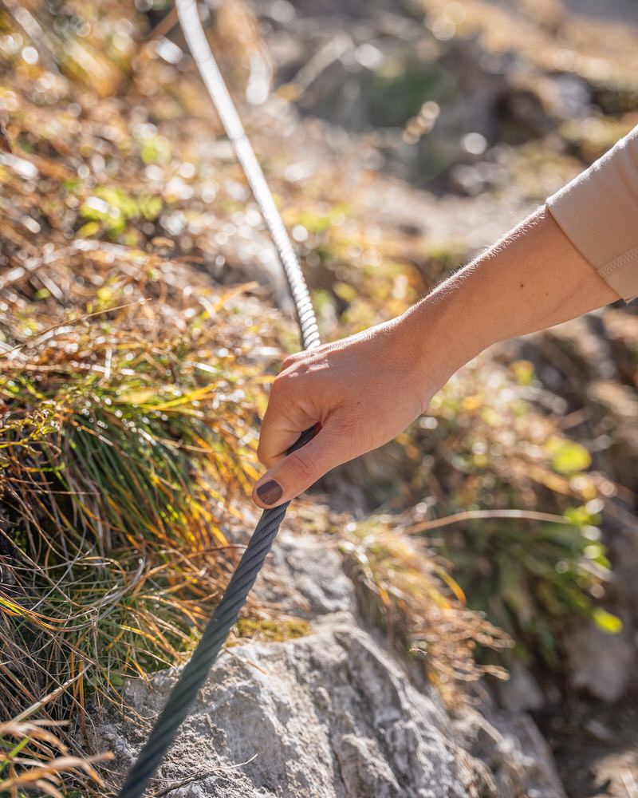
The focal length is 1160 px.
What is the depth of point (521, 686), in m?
1.110
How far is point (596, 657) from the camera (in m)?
1.224
